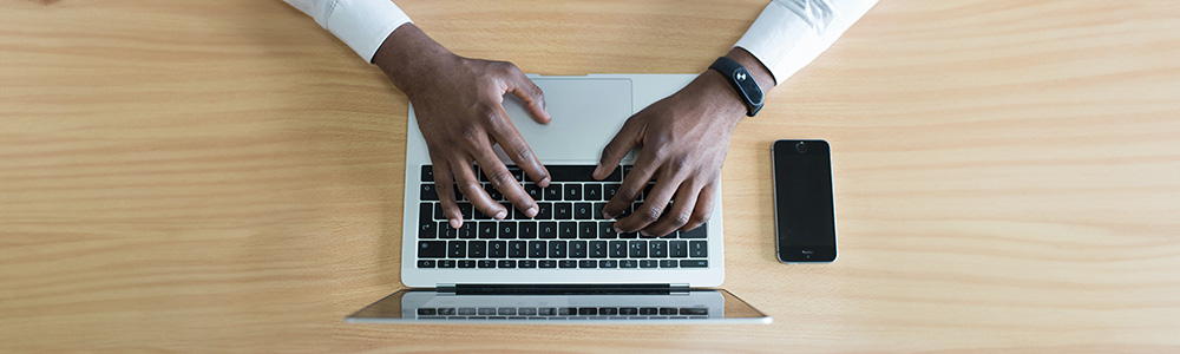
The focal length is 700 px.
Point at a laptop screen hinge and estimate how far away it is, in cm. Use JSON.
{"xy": [562, 289], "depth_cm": 66.0}
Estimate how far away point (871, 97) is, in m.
0.711
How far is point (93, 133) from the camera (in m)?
0.701
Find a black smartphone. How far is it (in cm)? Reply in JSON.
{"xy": [804, 201], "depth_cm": 68.7}
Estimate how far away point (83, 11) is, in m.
0.730
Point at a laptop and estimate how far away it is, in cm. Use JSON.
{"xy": [559, 234], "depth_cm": 66.9}
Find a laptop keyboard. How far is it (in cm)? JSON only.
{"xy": [550, 229], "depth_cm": 67.0}
